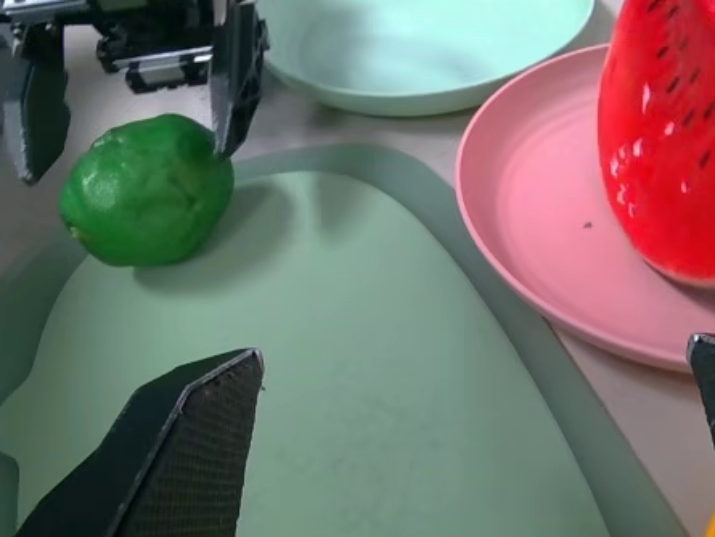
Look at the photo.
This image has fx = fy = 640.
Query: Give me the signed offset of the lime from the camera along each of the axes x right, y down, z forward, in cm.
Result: (-10.3, -5.2, 24.5)
